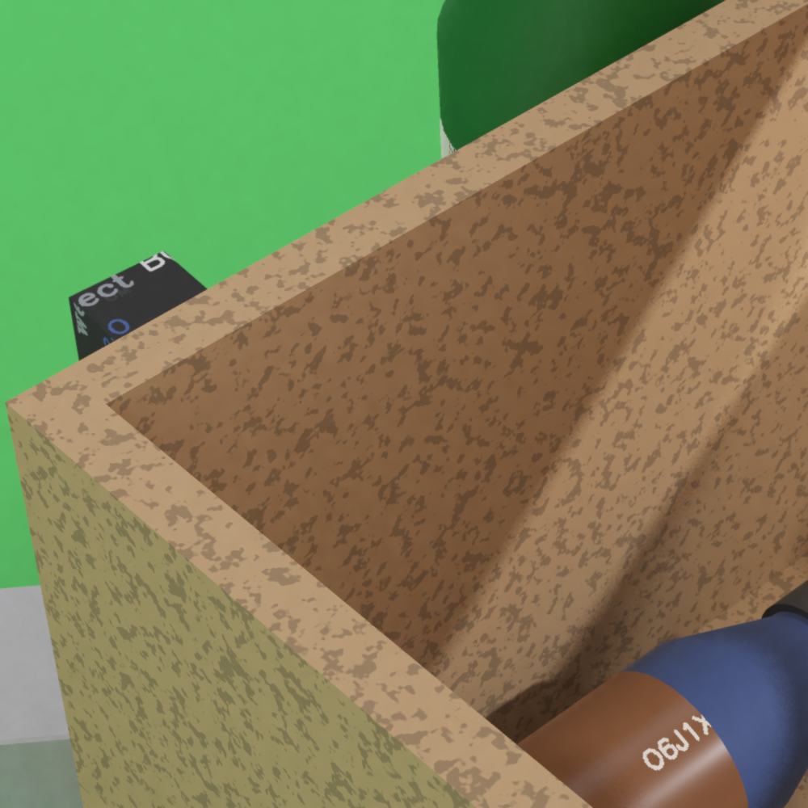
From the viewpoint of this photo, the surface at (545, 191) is 20 inches away.
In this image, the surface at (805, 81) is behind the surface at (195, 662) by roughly 4 inches.
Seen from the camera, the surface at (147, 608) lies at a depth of 18 inches.
